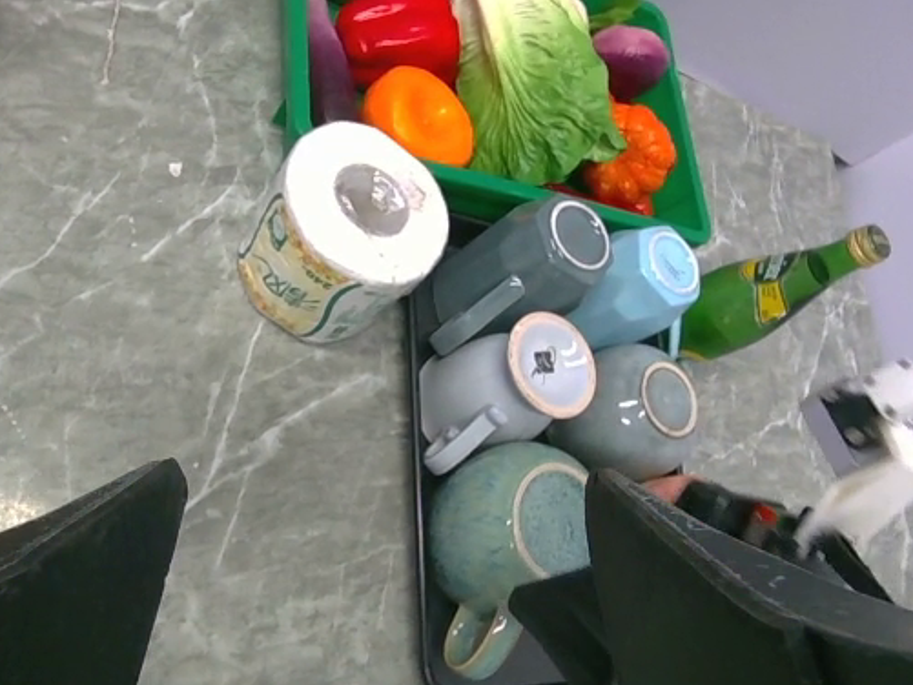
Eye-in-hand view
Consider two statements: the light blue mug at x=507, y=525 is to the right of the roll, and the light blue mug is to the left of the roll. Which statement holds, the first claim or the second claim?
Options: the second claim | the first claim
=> the first claim
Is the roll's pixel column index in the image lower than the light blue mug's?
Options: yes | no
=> yes
